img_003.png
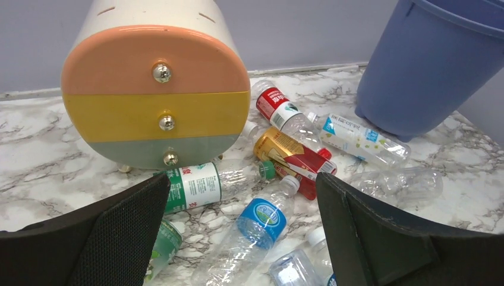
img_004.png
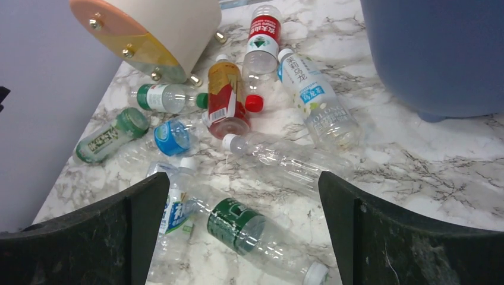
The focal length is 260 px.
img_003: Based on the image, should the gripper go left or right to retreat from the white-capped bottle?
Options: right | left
left
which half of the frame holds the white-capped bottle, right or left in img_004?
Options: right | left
right
